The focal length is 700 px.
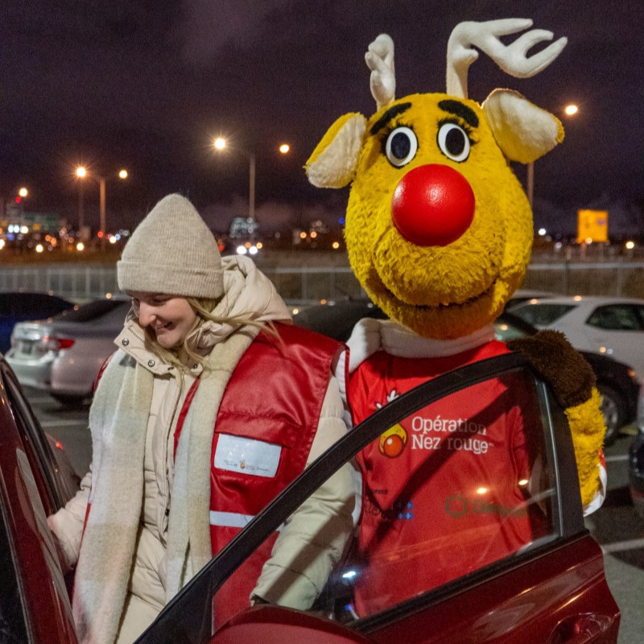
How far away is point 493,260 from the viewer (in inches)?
80.0

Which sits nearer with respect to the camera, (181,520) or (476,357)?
(181,520)

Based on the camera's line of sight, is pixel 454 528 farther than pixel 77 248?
No

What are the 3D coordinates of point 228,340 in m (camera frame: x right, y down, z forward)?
(-0.26, 0.05, 1.93)

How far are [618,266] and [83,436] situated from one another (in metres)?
18.4

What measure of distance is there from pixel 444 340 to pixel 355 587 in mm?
845

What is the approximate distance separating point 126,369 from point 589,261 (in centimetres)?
2582

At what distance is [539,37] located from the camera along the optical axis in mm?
2322

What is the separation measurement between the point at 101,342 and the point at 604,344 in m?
6.20

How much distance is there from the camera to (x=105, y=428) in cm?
188

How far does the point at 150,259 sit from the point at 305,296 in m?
23.4

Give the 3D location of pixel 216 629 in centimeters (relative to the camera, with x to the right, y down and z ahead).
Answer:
(-19, 55, 125)

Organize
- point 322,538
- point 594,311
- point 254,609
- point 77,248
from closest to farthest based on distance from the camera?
1. point 254,609
2. point 322,538
3. point 594,311
4. point 77,248

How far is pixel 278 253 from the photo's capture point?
153 ft

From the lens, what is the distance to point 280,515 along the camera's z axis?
51.1 inches

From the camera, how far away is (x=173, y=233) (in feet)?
6.34

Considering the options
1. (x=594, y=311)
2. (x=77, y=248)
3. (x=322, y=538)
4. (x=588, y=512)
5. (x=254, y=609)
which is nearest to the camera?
(x=254, y=609)

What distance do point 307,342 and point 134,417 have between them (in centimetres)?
50

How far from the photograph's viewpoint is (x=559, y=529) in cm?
189

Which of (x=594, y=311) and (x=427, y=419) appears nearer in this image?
(x=427, y=419)

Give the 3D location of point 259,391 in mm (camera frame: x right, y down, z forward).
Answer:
(-163, 182, 1836)

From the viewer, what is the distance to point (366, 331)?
230 centimetres

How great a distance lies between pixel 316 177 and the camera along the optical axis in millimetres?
2379
